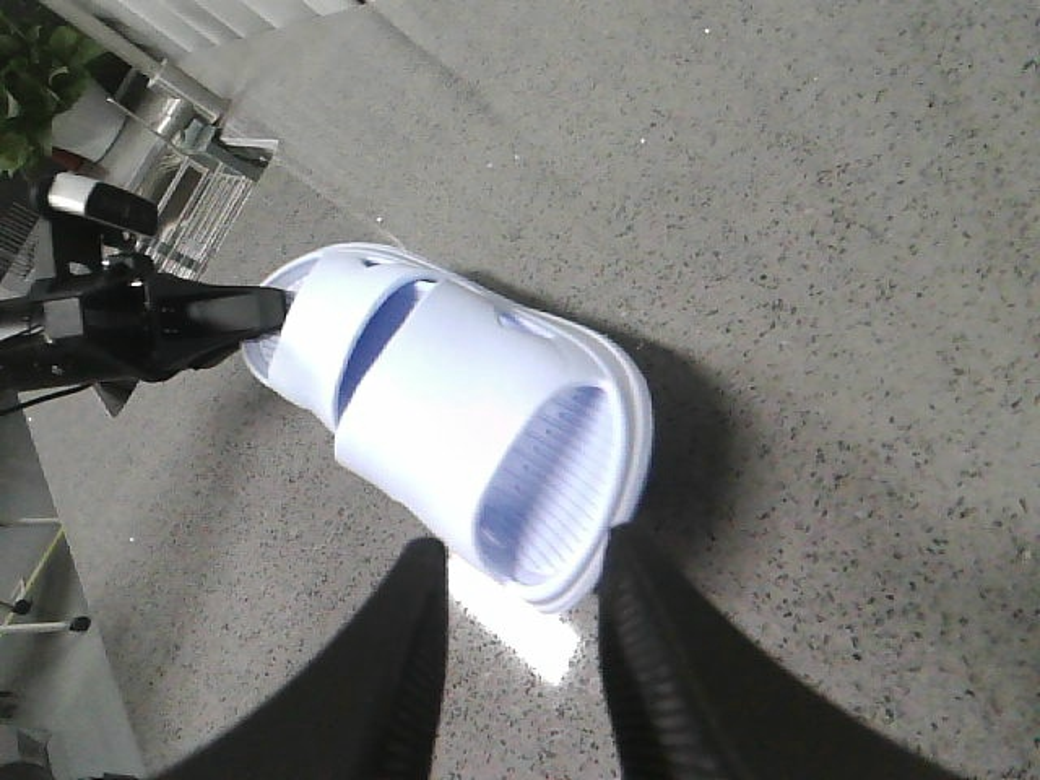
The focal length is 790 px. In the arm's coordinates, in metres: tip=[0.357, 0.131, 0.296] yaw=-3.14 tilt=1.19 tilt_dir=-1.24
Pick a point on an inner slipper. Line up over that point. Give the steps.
Inner slipper: pixel (554, 472)
Where the gripper would land: below the picture
Offset right in the picture ≈ -0.076 m
Offset up in the picture ≈ 0.112 m
Picture right, in the arm's axes = (cos(yaw), sin(yaw)) = (cos(-3.14), sin(-3.14)) = (-1.000, -0.002)
Picture up, in the arm's axes = (-sin(yaw), cos(yaw)) = (0.002, -1.000)
Move = offset right · picture right + offset up · picture up = -0.076 · (-1.000, -0.002) + 0.112 · (0.002, -1.000) = (0.076, -0.112) m
Goal = tip + move = (0.357, 0.131) + (0.076, -0.112) = (0.433, 0.019) m
Length of the move = √(0.076² + (-0.112)²) = 0.135 m
Already lined up (within 0.02 m)? 0.135 ≥ 0.02, so no
